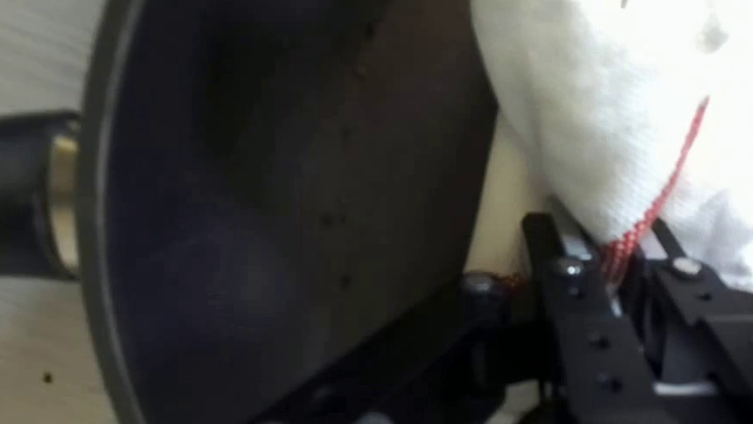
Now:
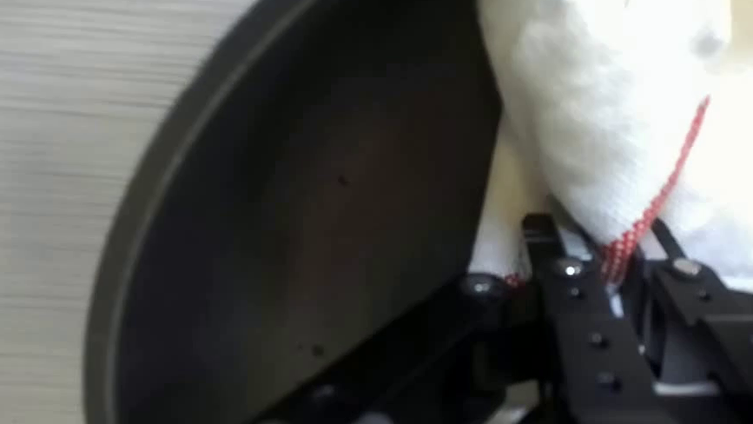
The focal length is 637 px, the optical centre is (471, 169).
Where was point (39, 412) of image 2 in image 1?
out of view
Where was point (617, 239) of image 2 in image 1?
moved
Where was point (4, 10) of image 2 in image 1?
out of view
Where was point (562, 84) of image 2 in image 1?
moved
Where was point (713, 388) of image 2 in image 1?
on the gripper
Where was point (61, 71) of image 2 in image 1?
out of view
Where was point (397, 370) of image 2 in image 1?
on the gripper
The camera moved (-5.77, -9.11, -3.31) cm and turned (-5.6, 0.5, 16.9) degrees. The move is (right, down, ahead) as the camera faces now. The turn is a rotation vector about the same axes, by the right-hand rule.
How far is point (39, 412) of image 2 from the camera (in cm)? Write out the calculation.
In image 1: out of view, so can't triangulate
Depth by eye: about 21.0 cm
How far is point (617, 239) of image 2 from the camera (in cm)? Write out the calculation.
In image 1: it moved, so can't triangulate
Depth by eye: about 14.4 cm
